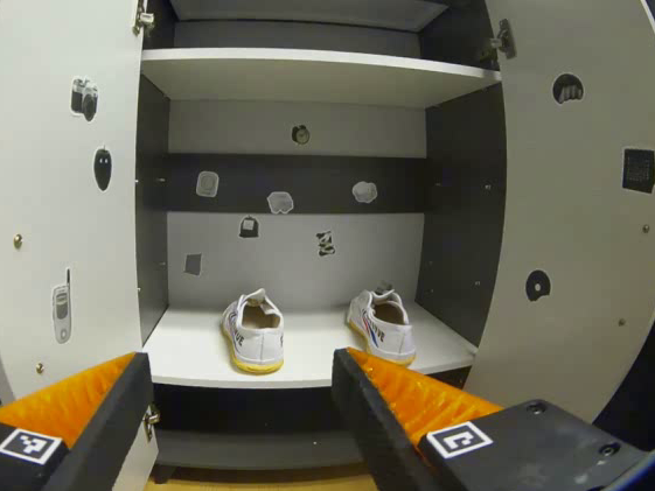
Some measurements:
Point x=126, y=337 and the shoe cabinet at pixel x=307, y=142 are 48.7 centimeters apart.
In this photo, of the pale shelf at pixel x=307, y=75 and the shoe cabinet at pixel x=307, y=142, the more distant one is the shoe cabinet.
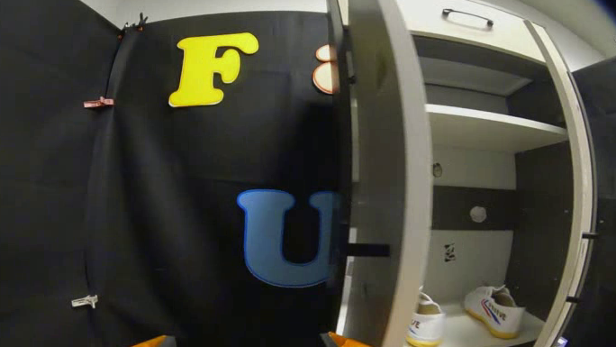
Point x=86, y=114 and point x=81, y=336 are 80.9 centimeters apart.
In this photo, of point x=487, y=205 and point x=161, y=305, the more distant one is point x=161, y=305.
